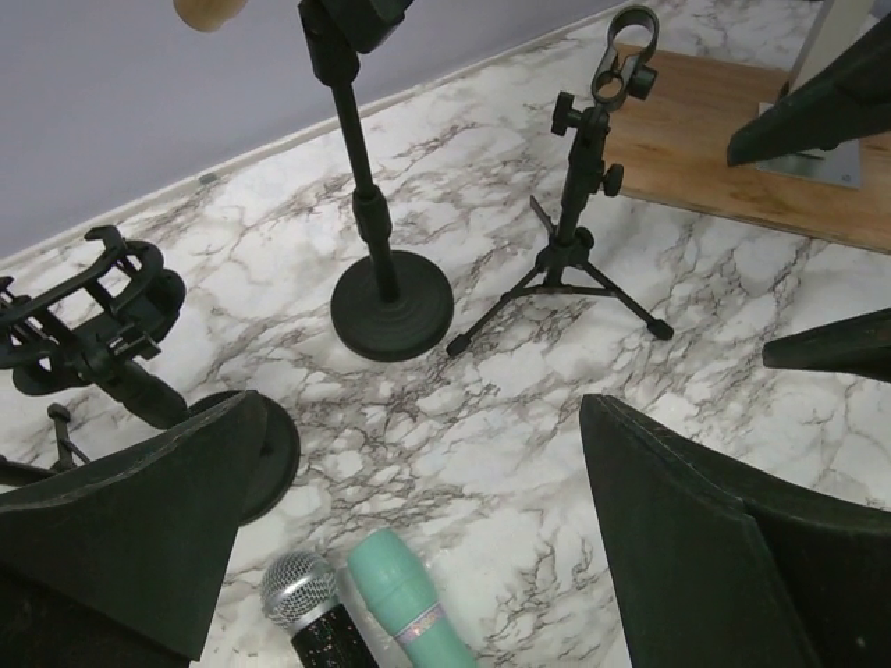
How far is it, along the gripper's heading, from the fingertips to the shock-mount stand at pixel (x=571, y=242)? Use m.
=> 0.252 m
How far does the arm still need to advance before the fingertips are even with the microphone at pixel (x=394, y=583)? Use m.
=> 0.024 m
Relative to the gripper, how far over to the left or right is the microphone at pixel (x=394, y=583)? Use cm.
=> 2.9 cm to the left
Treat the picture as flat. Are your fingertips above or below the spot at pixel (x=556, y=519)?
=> above
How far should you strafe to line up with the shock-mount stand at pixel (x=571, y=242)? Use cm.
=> 10.2 cm to the right
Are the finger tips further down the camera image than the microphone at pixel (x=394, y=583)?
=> no
